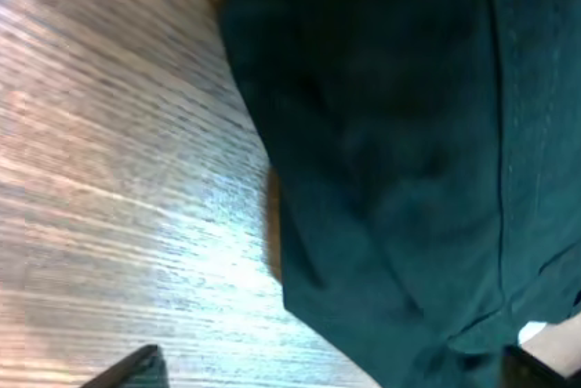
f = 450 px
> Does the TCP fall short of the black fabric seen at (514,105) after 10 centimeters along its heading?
No.
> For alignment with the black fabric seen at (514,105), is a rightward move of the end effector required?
Yes.
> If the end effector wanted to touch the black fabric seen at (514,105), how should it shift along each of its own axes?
Right: 4.8 centimeters, up: 4.5 centimeters and forward: 4.7 centimeters.
